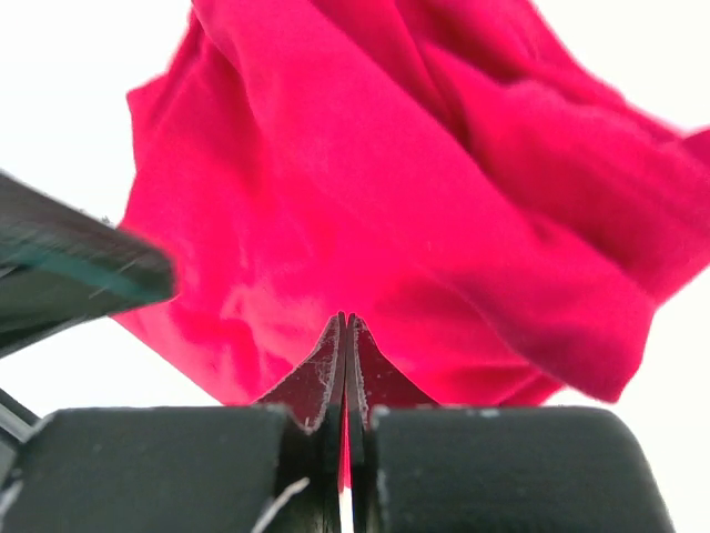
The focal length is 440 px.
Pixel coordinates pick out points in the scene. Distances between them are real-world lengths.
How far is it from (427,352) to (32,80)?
0.277 m

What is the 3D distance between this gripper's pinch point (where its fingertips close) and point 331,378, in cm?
5.7

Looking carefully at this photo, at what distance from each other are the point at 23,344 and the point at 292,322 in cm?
10.2

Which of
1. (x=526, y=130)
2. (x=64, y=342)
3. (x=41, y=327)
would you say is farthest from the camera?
(x=64, y=342)

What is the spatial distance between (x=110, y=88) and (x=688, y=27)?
26.9 cm

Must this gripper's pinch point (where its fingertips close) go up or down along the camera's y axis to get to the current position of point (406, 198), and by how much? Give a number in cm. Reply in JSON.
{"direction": "up", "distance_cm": 4.1}

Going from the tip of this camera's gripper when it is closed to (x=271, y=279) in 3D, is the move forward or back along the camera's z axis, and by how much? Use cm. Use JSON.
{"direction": "forward", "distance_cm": 4.6}

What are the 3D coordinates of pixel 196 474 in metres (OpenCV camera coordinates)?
(-0.011, 0.015, 0.031)

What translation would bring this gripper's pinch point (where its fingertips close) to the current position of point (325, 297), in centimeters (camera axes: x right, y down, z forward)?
(-0.9, -0.9, 3.2)

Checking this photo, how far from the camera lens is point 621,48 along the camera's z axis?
161 mm

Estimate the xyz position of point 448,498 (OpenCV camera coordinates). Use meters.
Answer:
(0.007, 0.016, 0.030)

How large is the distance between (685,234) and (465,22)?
0.102 metres

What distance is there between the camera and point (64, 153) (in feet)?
0.843

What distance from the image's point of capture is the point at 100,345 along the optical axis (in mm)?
275

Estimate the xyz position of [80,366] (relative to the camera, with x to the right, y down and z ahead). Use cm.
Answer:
(-18.0, 6.6, 28.4)

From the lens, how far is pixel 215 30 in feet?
0.541

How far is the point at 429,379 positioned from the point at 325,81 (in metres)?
0.114

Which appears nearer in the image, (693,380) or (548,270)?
(548,270)

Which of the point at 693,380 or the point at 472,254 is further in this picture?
the point at 693,380

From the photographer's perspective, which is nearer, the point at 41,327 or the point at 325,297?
the point at 41,327

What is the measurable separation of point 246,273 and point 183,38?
0.105 meters

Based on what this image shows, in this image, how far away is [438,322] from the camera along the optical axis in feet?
0.527

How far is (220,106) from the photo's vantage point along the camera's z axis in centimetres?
18.7

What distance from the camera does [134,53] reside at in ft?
0.754

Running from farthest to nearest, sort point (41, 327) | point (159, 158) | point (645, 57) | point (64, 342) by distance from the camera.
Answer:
1. point (64, 342)
2. point (159, 158)
3. point (645, 57)
4. point (41, 327)

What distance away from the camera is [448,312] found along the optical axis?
6.24 inches

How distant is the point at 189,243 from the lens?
20.6 centimetres
